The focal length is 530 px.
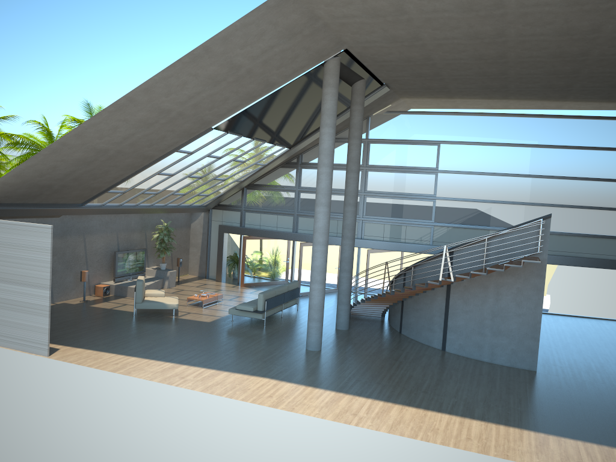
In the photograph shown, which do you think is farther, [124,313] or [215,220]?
[215,220]

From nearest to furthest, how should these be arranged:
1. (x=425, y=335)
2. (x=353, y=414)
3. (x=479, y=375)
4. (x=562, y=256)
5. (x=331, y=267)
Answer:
(x=353, y=414) < (x=479, y=375) < (x=425, y=335) < (x=562, y=256) < (x=331, y=267)

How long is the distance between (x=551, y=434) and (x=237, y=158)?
38.0 ft

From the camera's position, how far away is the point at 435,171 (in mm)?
17816

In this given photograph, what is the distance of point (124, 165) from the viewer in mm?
13544

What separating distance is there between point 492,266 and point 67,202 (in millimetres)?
11077

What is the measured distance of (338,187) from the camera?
19014 mm

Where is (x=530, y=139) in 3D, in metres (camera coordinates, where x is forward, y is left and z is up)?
(17.17, -7.15, 2.93)

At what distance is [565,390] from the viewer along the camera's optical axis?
11091mm

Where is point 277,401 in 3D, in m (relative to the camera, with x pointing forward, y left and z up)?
(9.56, 0.54, -3.06)

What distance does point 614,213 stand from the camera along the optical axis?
16.8m

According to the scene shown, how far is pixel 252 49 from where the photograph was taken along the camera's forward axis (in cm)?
1041

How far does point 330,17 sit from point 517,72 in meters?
5.87

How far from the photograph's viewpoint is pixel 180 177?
16338 mm

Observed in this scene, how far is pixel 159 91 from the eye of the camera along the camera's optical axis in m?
10.5

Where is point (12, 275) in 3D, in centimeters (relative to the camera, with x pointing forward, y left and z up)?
(1141, 631, -96)

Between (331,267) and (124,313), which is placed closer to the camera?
(124,313)

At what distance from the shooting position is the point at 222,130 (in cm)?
1386

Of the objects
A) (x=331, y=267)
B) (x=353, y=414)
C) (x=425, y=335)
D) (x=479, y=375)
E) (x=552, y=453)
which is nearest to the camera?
(x=552, y=453)

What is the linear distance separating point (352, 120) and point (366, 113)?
3609 mm

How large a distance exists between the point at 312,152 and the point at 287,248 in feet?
14.3

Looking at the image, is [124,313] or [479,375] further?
[124,313]

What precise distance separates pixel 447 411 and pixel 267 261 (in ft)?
40.7
